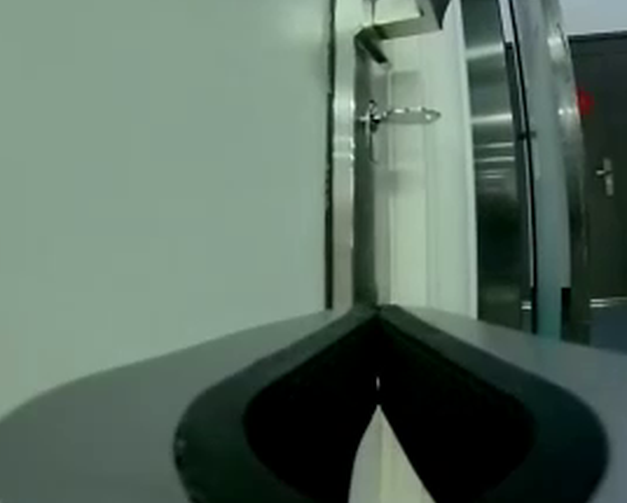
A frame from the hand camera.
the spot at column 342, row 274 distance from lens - 18.9 cm
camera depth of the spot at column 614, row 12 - 193.7 cm
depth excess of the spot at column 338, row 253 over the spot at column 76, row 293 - 10.5 cm
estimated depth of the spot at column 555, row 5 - 41.4 cm
